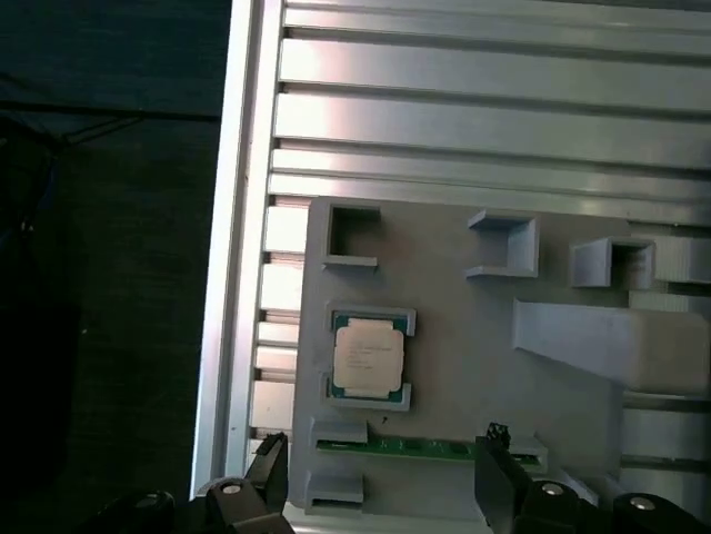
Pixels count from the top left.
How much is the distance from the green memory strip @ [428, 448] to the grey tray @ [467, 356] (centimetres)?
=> roughly 6.4 centimetres
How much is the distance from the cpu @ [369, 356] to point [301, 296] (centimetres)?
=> roughly 6.1 centimetres
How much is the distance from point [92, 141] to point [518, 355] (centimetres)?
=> roughly 125.2 centimetres
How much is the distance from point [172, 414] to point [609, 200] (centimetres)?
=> roughly 112.4 centimetres
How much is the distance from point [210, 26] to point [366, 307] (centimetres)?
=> roughly 119.6 centimetres
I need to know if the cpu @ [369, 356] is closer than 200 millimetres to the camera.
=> no
